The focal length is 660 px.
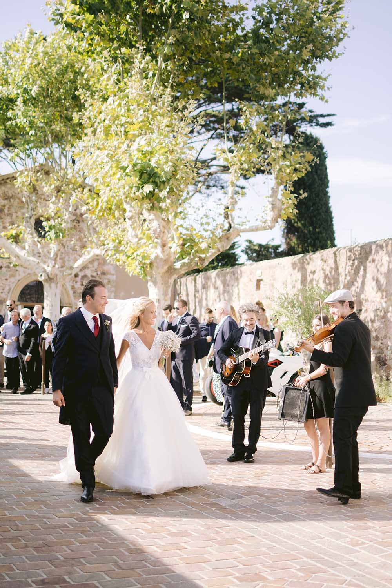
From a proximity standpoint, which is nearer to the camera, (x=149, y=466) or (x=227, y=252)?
(x=149, y=466)

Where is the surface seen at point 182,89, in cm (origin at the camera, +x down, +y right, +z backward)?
(-539, -36, -1733)

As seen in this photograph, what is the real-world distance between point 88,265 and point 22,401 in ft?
46.0

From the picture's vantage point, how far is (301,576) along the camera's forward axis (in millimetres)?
4121

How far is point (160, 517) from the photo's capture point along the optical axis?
5.45 m

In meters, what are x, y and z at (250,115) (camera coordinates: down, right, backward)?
(-4.48, 1.36, -16.48)

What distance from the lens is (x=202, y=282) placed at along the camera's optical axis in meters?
22.4

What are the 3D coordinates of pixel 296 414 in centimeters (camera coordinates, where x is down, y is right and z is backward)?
(136, 113, -736)

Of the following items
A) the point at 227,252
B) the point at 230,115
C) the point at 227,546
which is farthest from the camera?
the point at 227,252

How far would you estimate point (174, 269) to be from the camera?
1684 centimetres

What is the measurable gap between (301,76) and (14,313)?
30.4 ft

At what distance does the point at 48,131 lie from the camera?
69.4ft

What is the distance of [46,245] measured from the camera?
87.4ft

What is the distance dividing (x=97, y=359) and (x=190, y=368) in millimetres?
6388

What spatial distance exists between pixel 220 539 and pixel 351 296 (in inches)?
101

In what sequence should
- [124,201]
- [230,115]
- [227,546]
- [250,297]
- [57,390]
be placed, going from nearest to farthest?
[227,546] → [57,390] → [124,201] → [250,297] → [230,115]

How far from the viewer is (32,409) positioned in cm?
1280

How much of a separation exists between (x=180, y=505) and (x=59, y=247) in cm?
1782

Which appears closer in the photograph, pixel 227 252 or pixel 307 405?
pixel 307 405

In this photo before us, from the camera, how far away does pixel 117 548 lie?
4.57 m

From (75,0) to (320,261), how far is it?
861cm

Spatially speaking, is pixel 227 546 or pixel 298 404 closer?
pixel 227 546

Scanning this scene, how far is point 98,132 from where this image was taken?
16516 mm
